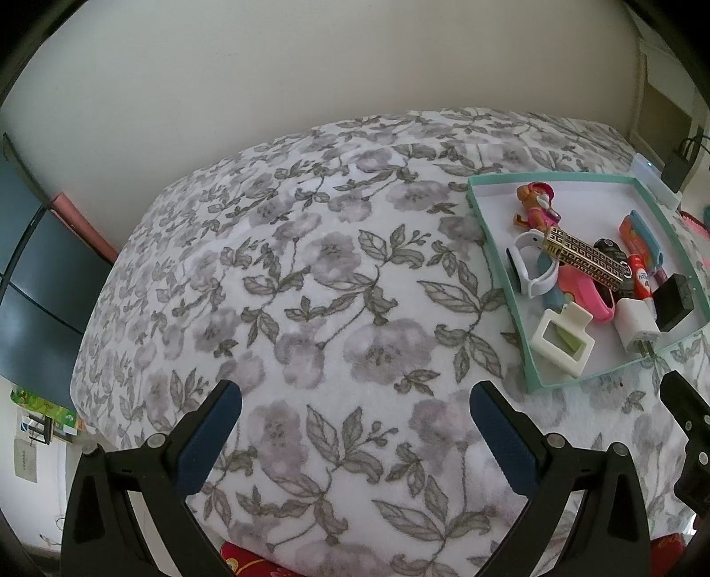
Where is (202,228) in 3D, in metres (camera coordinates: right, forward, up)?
(-0.276, 0.427, 0.140)

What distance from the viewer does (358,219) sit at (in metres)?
0.315

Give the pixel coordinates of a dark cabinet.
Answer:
[31,284]

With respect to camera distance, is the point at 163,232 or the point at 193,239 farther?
the point at 163,232

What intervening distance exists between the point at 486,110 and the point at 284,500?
2.158 feet

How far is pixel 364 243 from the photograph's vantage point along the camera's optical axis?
29.5 centimetres

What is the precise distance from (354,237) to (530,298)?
0.644 feet

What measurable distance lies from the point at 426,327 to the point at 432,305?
0.87 inches

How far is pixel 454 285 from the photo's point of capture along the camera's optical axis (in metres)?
0.241

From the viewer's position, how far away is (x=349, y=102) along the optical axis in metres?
0.460

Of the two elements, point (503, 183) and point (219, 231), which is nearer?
point (503, 183)

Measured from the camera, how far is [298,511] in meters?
0.176

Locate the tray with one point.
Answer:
[497, 271]

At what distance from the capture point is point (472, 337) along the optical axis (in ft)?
0.701

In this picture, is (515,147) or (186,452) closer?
(186,452)

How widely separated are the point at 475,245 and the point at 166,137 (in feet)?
2.768

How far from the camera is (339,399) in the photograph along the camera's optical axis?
0.723 ft

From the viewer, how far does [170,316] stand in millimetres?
339

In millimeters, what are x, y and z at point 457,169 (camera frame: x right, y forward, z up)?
(136, 311, 180)
